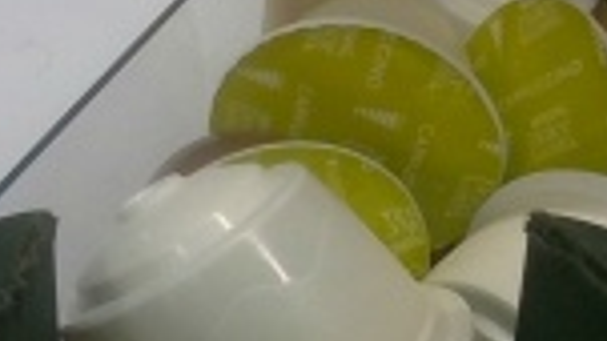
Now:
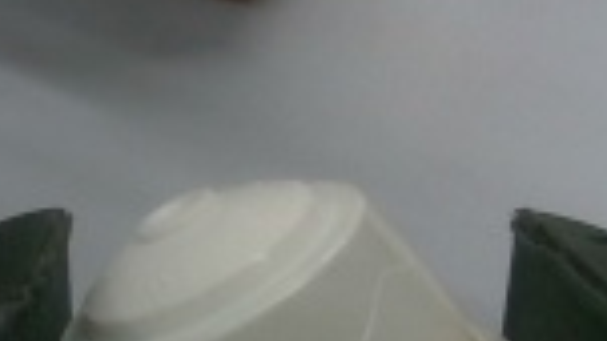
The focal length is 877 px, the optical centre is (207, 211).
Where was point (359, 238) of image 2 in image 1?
moved
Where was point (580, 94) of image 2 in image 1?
out of view
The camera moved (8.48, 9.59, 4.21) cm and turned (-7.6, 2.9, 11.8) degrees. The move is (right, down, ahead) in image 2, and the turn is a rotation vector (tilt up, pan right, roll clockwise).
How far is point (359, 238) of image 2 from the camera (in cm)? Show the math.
Match in image 1: it moved, so can't triangulate
Depth by eye ≈ 8.6 cm
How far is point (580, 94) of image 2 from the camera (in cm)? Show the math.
Match in image 1: out of view, so can't triangulate
Depth by eye ≈ 20.2 cm
